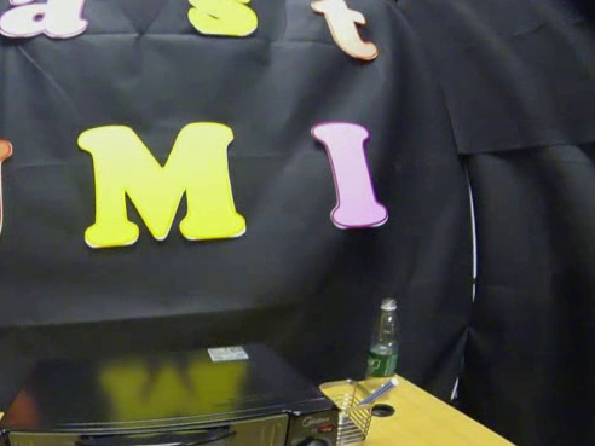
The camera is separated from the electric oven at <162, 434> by 9.6 in.
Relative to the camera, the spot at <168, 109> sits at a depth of 29.3 in.
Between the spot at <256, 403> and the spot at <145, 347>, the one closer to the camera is the spot at <256, 403>.
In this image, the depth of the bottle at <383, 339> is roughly 25.8 in.
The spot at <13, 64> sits 23.4 in from the camera.
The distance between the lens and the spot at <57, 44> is 25.4 in.
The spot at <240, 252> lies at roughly 29.7 in from the camera.
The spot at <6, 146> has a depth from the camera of 22.5 in.
